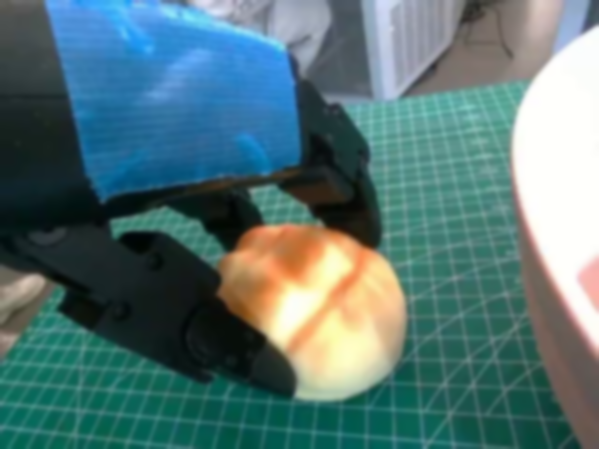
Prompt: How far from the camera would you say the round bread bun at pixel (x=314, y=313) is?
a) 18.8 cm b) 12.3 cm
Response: b

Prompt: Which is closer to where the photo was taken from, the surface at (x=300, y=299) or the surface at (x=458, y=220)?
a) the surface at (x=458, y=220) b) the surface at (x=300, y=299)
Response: b

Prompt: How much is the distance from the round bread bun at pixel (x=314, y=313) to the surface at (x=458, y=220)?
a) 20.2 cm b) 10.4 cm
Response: b

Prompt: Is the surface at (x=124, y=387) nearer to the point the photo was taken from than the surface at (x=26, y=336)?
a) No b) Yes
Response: b

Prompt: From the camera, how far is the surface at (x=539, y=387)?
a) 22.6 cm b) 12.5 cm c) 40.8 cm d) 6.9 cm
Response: b

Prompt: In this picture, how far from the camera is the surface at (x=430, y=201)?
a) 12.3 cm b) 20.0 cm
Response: b

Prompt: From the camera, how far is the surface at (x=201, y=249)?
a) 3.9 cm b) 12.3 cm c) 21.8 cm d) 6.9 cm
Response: c

